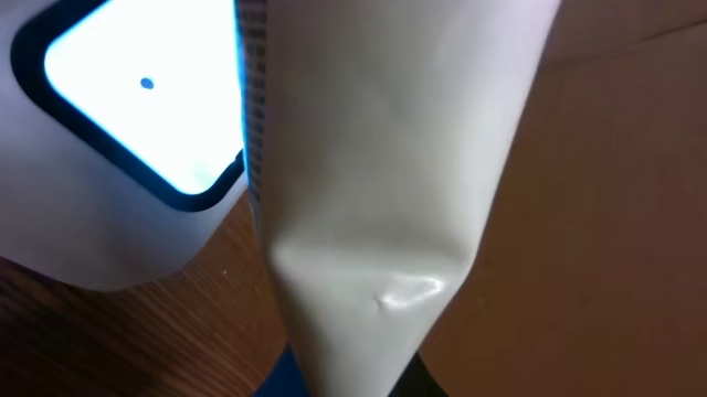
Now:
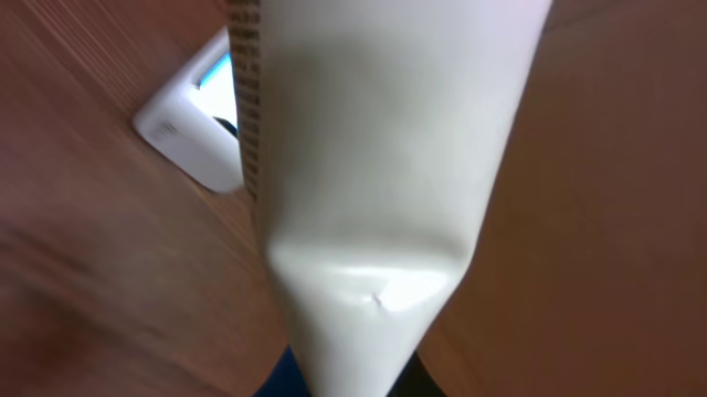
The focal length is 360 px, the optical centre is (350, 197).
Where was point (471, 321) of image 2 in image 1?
[458, 377]
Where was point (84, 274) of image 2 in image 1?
out of view
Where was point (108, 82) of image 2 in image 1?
out of view
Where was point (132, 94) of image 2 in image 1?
out of view
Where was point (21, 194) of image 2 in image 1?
out of view
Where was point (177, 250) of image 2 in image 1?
out of view
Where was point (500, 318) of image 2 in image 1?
[497, 373]
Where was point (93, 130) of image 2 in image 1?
out of view
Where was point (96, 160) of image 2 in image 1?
out of view
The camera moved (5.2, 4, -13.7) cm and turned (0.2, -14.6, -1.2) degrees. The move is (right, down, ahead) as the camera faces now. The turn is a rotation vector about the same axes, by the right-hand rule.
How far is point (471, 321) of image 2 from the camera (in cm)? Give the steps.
Match in image 1: (458, 377)
Lens distortion: small
Without the rotation = (458, 377) rotated by (-0.2, 14.6, 1.2) degrees = (565, 404)
Parallax in x = 565 - 471 = 94 px
Pixels from centre = 565 - 350 = 215 px
Depth = (focal length * move right - pixels from centre * move ahead) / parallax = (360 * 5.2 - 215 * (-13.7)) / 94 = (1872 - (-2945.5)) / 94 = 4817.5 / 94 = 51.2 cm
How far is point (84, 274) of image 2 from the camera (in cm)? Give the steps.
Match in image 1: out of view, so can't triangulate
Depth by eye ≈ 23.8 cm
